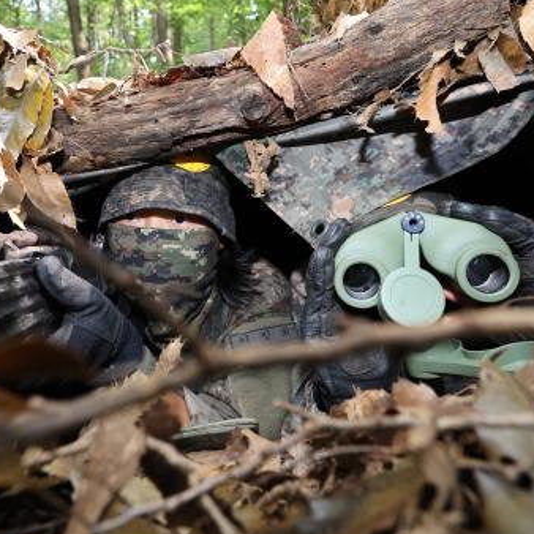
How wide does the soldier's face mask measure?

0.169 meters

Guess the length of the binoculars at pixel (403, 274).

0.218 meters

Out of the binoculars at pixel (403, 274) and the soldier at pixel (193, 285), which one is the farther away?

The soldier

